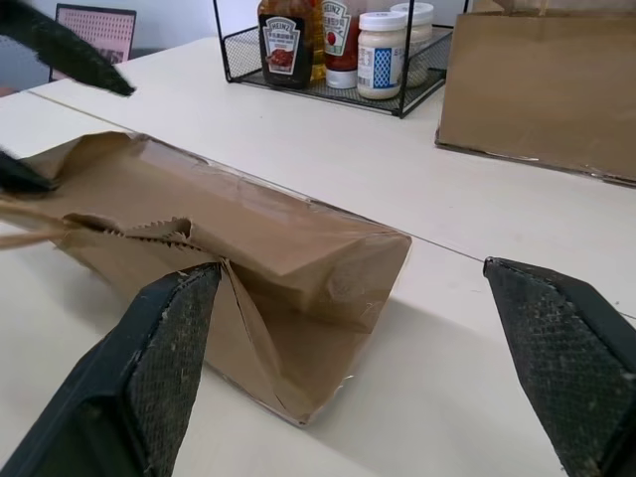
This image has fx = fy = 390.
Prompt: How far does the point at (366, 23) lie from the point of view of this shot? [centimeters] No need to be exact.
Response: about 48 cm

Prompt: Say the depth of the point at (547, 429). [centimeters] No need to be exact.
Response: about 8 cm

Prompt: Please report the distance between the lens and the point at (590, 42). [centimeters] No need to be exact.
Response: about 31 cm

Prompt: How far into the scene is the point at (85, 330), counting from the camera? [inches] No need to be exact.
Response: about 9 in

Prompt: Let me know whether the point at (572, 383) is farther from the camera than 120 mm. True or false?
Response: false

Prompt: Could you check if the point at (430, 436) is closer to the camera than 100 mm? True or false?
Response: false

